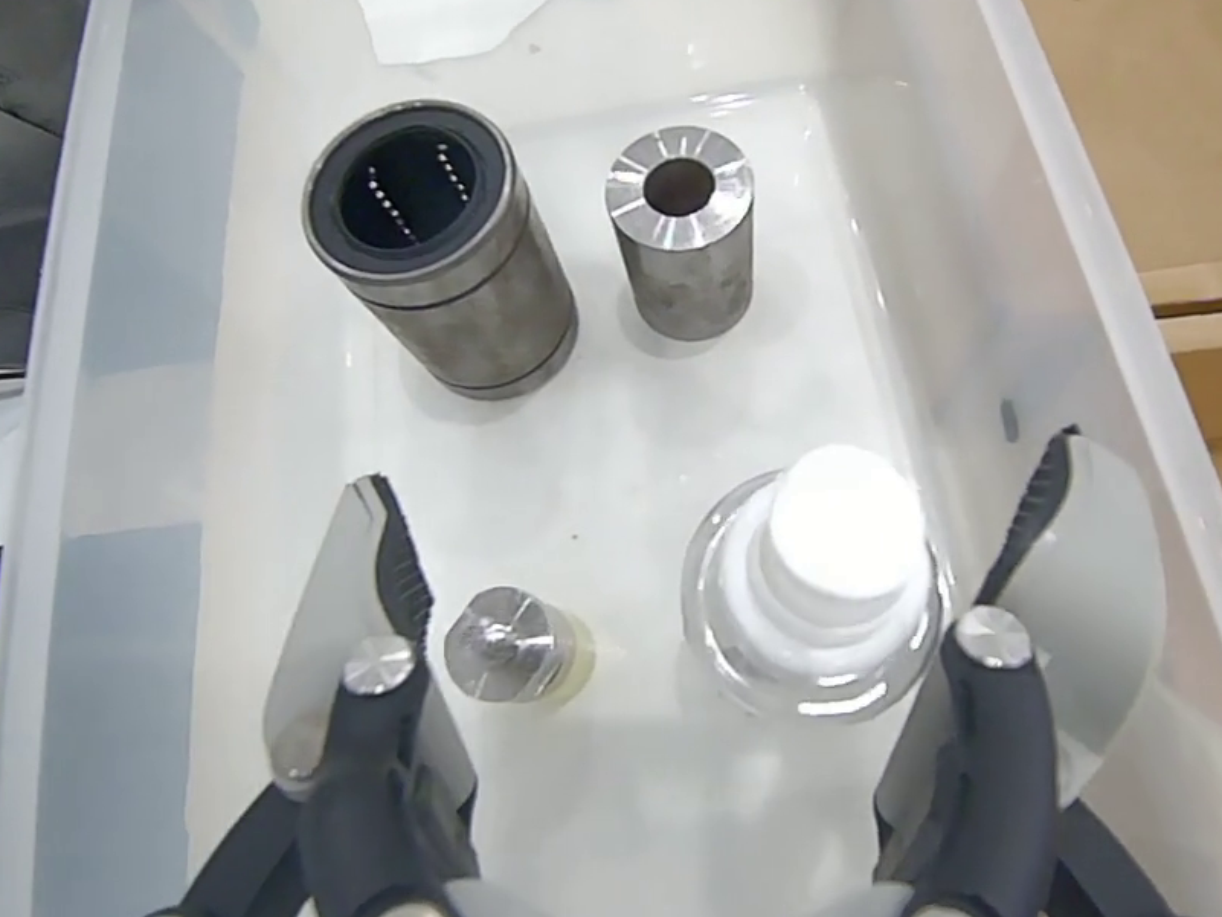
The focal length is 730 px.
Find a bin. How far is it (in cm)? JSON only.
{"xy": [978, 5], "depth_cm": 14.4}
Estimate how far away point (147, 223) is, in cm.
16.0
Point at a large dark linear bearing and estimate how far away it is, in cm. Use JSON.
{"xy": [438, 247], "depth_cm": 16.4}
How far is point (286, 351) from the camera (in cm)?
23.9
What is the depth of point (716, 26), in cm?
23.2
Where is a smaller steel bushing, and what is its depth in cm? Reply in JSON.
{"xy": [679, 235], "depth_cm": 18.4}
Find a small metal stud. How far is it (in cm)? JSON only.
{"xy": [514, 643], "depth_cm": 15.9}
